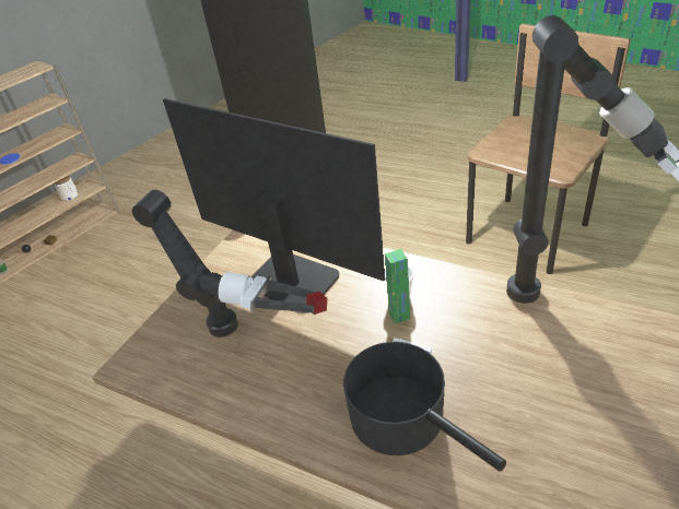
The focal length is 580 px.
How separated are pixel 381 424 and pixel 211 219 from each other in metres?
0.79

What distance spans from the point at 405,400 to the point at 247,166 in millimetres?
646

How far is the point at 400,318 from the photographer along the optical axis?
140.7 centimetres

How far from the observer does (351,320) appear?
1.44 metres

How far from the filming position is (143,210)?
1234 millimetres

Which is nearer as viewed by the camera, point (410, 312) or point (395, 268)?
point (395, 268)

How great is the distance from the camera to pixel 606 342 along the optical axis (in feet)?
4.28

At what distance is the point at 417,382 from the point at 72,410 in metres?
1.49

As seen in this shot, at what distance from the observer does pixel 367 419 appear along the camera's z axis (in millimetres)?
1091

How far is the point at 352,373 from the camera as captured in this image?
1208 millimetres

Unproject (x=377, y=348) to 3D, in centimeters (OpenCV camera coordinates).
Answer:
(8.1, 20.0, 122.7)

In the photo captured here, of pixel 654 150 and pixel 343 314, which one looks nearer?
pixel 654 150

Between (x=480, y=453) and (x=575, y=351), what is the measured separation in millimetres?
438

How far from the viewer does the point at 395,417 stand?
3.966 feet

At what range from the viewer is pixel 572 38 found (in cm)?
100.6

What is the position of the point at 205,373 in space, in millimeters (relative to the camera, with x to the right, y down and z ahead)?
(-316, 278, 1361)

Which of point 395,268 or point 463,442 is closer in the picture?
point 463,442
